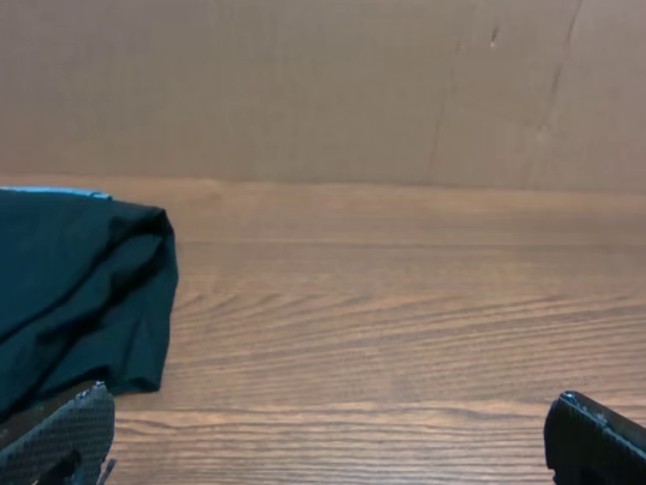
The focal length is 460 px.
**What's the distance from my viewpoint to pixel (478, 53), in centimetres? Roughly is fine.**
57 cm

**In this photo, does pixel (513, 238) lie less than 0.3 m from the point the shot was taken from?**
no

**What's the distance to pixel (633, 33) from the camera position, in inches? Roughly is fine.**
22 in

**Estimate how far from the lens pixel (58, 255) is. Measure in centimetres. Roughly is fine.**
33 cm

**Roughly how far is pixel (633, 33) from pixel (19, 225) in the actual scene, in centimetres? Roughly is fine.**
70 cm

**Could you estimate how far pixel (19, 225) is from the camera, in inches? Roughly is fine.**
13 in

